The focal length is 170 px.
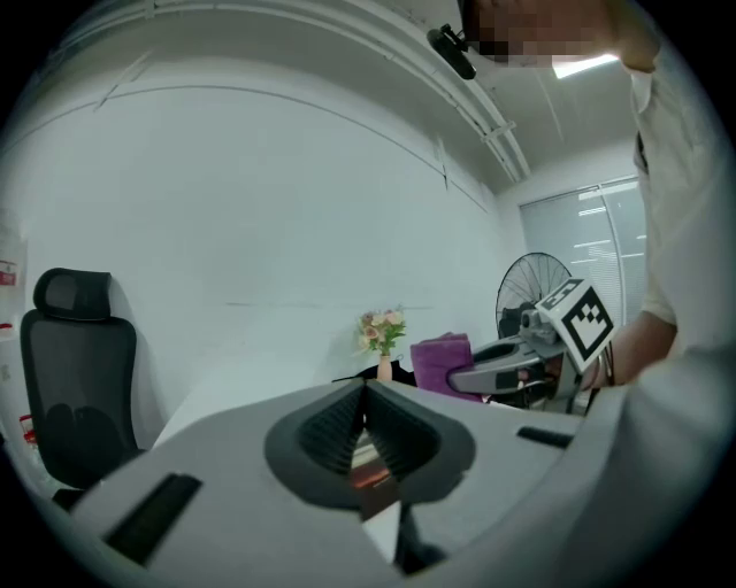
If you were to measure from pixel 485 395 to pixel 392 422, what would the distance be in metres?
0.139

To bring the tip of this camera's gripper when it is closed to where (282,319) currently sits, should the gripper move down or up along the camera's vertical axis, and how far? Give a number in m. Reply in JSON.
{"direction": "down", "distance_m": 0.038}

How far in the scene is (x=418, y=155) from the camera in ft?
3.463

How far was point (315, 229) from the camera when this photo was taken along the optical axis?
65.8 cm

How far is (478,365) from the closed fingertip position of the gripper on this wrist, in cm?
12.5

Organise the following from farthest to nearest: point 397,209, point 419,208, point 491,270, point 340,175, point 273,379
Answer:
point 491,270
point 419,208
point 397,209
point 340,175
point 273,379

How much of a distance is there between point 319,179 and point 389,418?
0.855 meters

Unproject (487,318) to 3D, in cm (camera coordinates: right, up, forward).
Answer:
(111.8, -23.1, 144.3)

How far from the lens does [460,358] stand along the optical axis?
17.4 cm

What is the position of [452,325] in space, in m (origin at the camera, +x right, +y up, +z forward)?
(0.579, -0.216, 1.114)

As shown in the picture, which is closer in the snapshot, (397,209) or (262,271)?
(262,271)

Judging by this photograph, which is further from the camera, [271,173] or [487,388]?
[271,173]

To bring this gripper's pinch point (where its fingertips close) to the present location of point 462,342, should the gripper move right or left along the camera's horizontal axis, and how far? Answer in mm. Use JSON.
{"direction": "right", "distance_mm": 96}

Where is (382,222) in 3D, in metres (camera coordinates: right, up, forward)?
(0.072, 0.366, 0.838)

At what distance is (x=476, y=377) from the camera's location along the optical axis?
15.0 cm

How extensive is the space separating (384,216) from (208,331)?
2.945ft

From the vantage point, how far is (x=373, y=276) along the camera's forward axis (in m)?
0.788

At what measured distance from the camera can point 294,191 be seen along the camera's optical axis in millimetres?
615

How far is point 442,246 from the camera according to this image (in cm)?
109.2

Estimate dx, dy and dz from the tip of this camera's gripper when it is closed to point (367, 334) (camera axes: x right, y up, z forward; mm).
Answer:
(-11, -75, 430)

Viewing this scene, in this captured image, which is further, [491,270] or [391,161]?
[491,270]

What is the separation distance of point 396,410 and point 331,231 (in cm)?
71.7

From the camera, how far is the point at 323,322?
0.658 m

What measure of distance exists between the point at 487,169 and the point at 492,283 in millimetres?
1807

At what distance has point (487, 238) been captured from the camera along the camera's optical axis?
154.5 centimetres

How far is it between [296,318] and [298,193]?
1.650ft

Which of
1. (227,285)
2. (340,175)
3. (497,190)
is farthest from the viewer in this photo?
(497,190)
